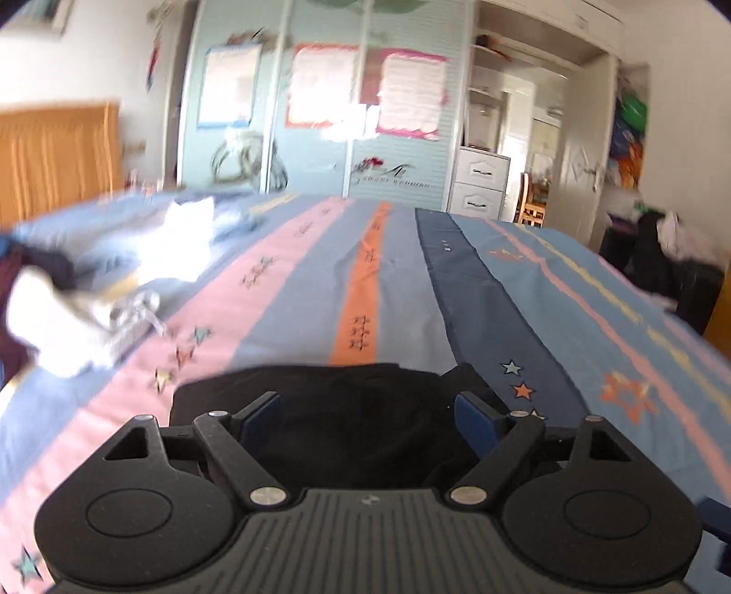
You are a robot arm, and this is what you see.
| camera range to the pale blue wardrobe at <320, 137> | 2055 millimetres |
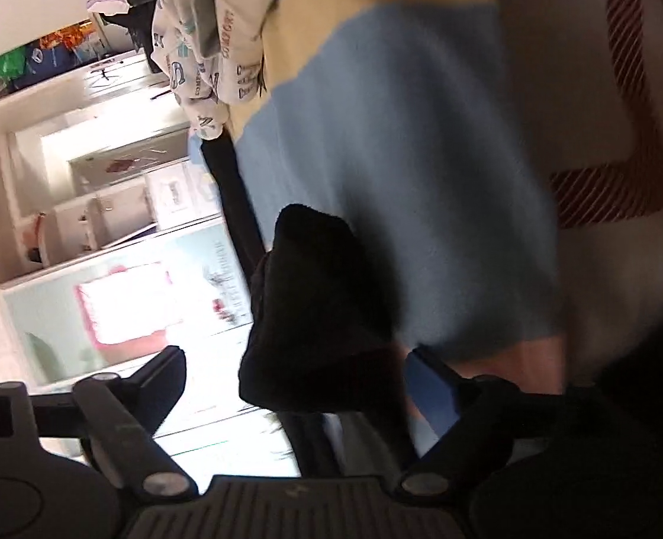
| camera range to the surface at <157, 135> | 4596 millimetres |
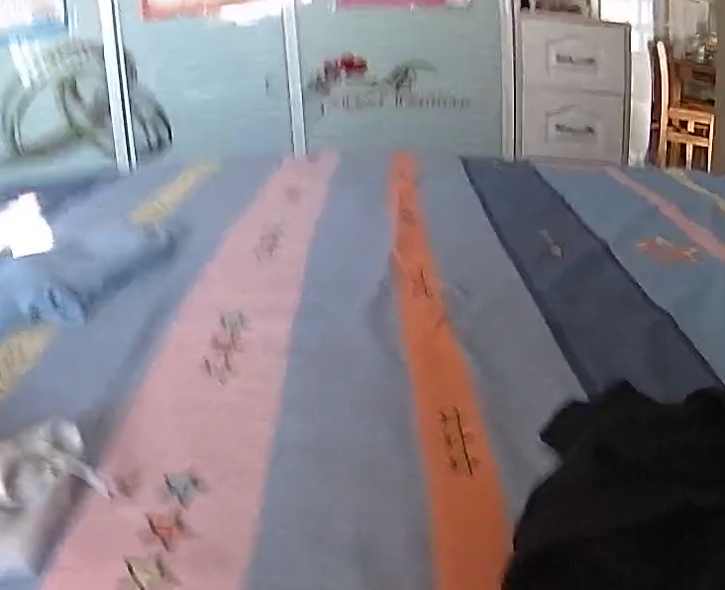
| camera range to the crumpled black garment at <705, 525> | 313 millimetres |
